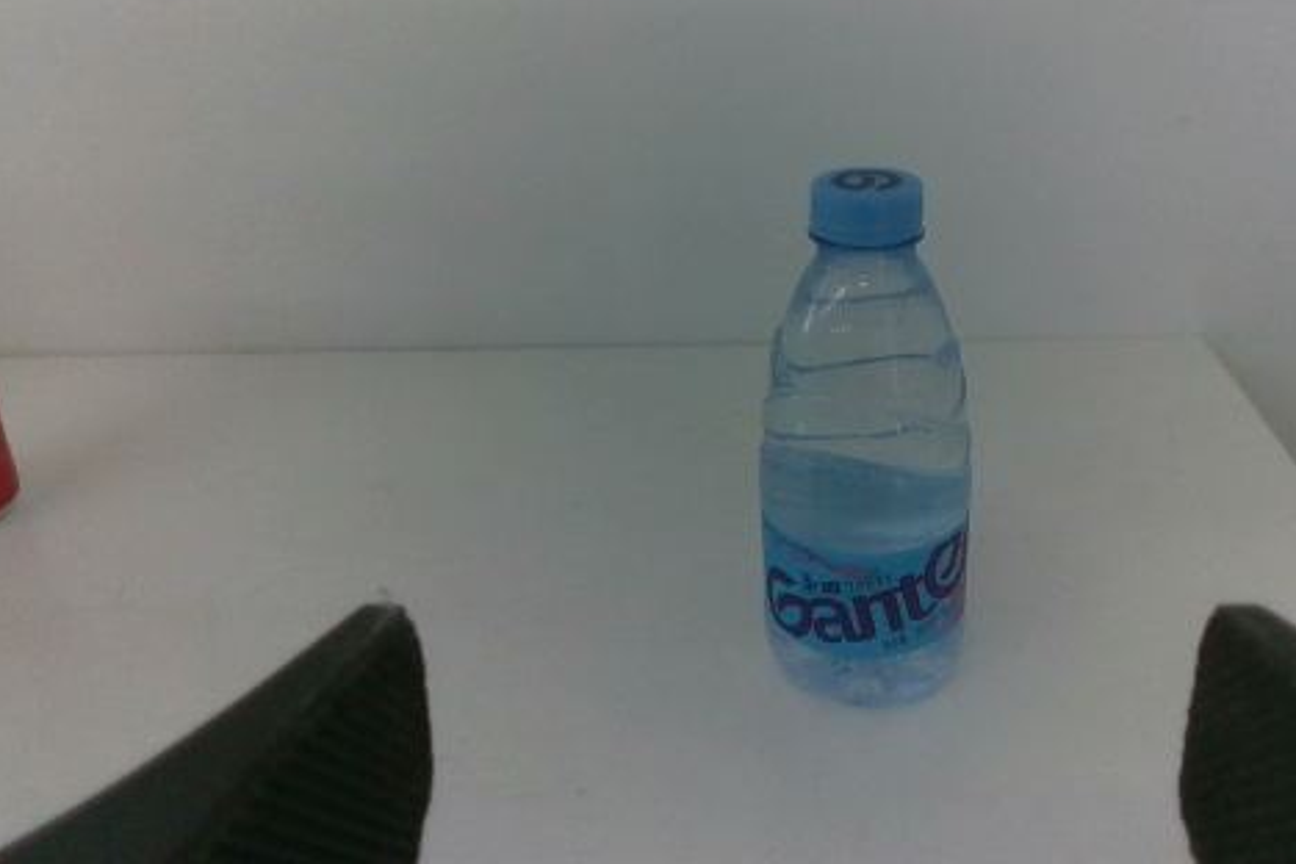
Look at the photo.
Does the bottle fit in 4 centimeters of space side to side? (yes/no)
No.
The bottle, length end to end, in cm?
Around 16.3 centimeters.
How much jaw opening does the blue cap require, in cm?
Around 3.0 centimeters.
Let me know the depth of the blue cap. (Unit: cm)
Around 33.7 centimeters.
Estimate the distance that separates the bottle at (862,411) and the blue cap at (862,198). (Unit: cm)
Around 6.1 centimeters.
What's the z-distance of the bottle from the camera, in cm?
Around 35.4 centimeters.
